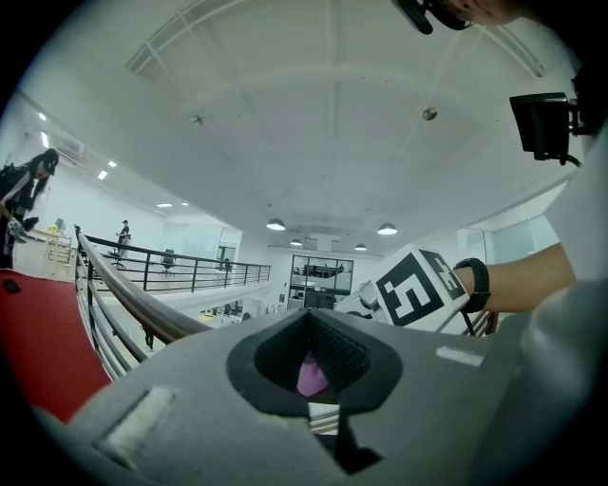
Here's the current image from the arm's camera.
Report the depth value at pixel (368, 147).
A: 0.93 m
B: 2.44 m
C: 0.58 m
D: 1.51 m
B
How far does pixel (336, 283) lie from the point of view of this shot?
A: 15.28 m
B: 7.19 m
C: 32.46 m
B
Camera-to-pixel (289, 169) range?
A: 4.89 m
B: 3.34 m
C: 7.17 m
B
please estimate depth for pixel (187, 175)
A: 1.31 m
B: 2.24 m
B
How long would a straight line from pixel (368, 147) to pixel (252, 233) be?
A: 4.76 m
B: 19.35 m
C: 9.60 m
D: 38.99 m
A
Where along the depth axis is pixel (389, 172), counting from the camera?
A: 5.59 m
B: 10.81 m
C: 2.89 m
C
